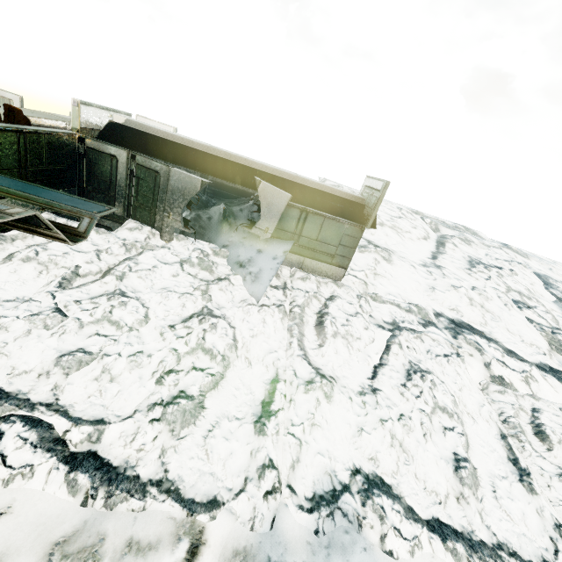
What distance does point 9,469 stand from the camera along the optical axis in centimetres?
414

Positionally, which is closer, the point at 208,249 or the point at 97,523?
the point at 97,523

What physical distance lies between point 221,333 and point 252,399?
1885 millimetres

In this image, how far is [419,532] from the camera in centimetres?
510

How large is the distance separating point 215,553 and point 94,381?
146 inches

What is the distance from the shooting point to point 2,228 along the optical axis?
7949 mm

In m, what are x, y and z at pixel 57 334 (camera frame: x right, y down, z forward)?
(-4.82, 1.14, 6.05)

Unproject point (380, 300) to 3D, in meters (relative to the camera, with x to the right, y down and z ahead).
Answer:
(4.05, 0.80, 11.43)

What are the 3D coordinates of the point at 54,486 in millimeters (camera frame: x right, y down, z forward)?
(-3383, 3069, 4188)

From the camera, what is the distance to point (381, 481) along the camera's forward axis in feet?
18.8

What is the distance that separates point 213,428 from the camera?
18.5ft

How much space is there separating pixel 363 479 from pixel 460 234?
963 inches

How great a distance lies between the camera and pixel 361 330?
9.41 m

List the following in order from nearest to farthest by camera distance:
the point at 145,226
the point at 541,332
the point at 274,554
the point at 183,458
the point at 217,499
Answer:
1. the point at 274,554
2. the point at 217,499
3. the point at 183,458
4. the point at 145,226
5. the point at 541,332

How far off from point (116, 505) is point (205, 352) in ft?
10.3

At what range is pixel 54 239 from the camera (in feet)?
19.0

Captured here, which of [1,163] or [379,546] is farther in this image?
[1,163]

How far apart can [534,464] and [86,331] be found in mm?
11521

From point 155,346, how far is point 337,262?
24.7 ft

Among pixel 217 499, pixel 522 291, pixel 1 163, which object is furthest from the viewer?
pixel 522 291

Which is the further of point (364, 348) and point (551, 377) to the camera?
point (551, 377)

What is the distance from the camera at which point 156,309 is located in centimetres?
745

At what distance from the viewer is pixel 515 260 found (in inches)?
909
